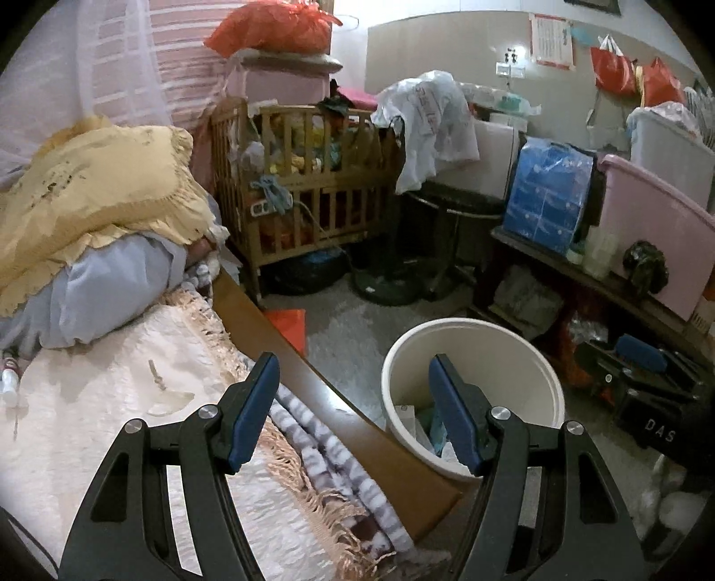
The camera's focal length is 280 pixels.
pixel <304, 146> depth estimate (m): 0.933
farther one between pixel <212, 290> and pixel <306, 204>: pixel <306, 204>
range pixel <306, 204> to pixel <415, 312> (m): 0.658
